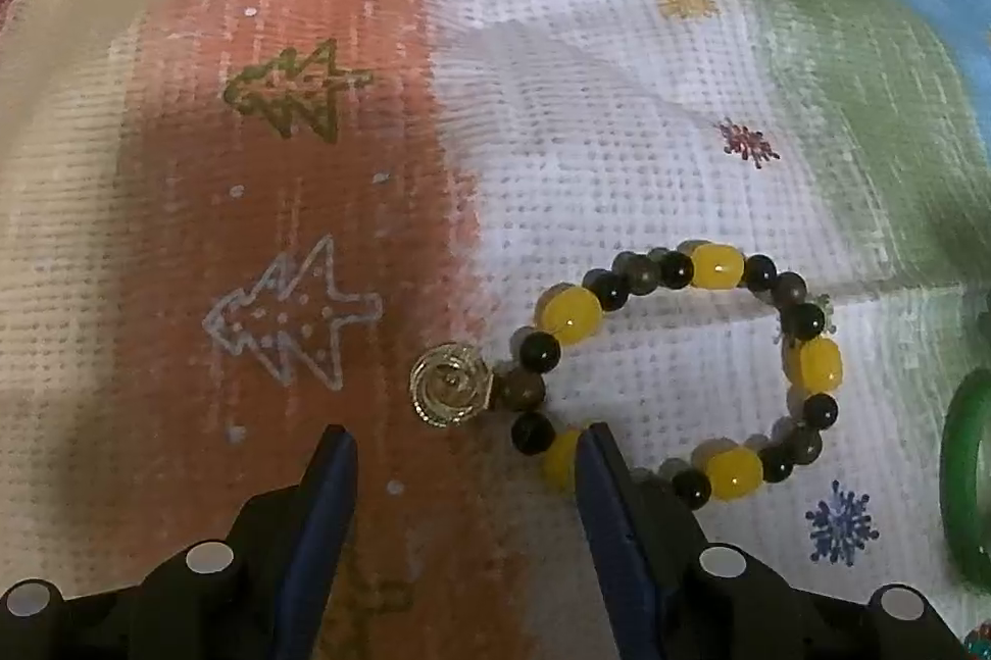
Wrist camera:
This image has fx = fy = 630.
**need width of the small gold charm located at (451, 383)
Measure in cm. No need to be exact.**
2 cm

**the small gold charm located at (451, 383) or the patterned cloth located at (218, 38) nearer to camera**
The small gold charm

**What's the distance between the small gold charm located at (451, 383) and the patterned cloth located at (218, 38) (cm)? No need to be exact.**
13 cm

